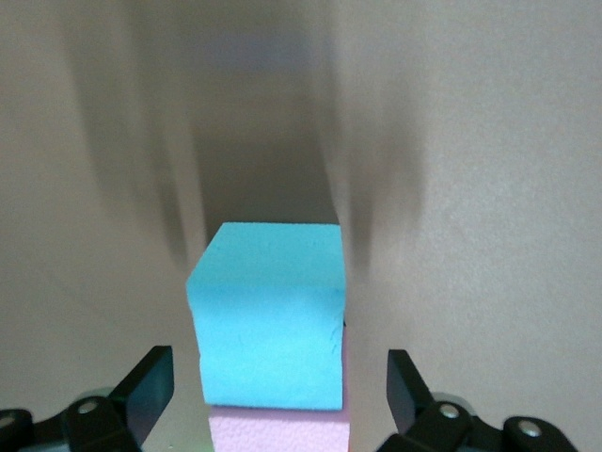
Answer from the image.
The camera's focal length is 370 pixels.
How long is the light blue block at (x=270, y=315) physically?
about 8.1 cm
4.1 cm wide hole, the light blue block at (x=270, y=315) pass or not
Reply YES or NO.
NO
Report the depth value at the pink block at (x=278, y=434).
about 15.2 cm
